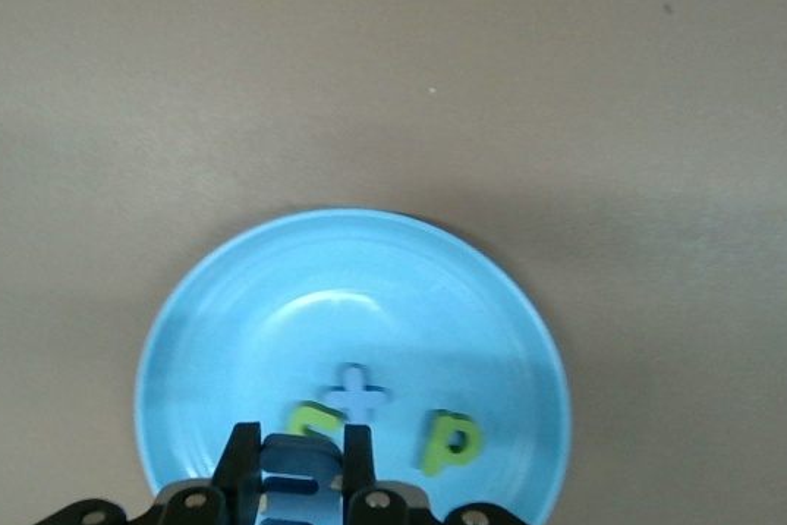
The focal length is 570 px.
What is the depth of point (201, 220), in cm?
28.2
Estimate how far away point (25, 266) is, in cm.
29.4
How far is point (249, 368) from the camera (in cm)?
28.2
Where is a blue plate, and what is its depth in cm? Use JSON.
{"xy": [329, 318], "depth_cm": 27.6}
